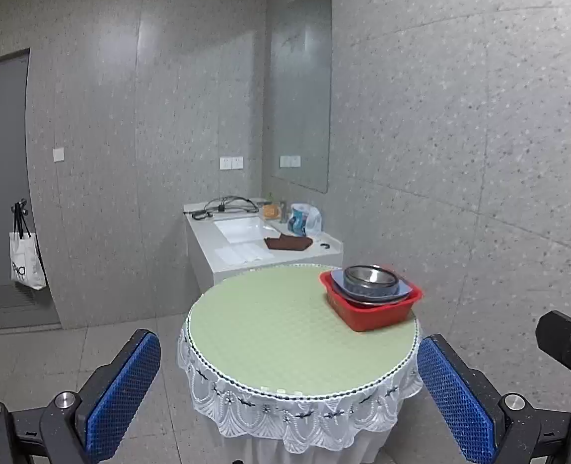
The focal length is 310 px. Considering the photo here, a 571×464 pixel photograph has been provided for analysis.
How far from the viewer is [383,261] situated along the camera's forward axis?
1189mm

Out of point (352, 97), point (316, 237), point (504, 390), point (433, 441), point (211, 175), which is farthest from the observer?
point (211, 175)

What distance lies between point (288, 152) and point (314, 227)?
55.1 cm

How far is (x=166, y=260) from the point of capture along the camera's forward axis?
217.7 cm

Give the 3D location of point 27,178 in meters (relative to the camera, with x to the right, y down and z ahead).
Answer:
(-1.799, -0.403, 1.575)

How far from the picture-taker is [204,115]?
79.43 inches

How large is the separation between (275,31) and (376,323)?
1.969 m

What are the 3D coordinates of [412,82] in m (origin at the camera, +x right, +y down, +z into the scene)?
(0.445, -0.530, 0.931)

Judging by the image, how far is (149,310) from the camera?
221.5cm

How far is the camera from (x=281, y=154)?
6.351ft

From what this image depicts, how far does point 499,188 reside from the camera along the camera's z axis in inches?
27.67

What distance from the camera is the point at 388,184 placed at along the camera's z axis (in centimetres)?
112.2

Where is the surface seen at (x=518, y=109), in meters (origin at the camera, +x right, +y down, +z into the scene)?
(0.619, -0.337, 0.604)

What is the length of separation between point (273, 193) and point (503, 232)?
5.250 feet

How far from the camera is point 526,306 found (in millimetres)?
638

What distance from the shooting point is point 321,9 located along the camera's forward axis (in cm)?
131.6

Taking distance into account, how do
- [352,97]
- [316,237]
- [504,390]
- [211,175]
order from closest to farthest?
1. [504,390]
2. [352,97]
3. [316,237]
4. [211,175]

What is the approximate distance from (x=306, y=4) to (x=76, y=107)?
1.602 m

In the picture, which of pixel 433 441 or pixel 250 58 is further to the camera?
pixel 250 58

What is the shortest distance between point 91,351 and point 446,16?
8.618 feet

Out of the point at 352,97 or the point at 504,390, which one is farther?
the point at 352,97

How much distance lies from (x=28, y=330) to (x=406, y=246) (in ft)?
8.849
